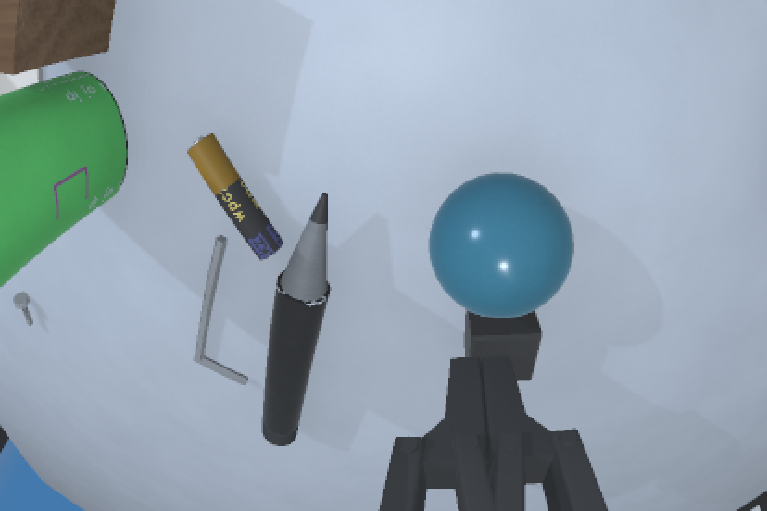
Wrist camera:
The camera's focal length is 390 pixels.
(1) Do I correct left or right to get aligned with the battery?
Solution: left
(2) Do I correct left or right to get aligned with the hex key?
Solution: left
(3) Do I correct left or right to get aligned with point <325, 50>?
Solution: left
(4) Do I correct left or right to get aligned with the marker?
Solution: left
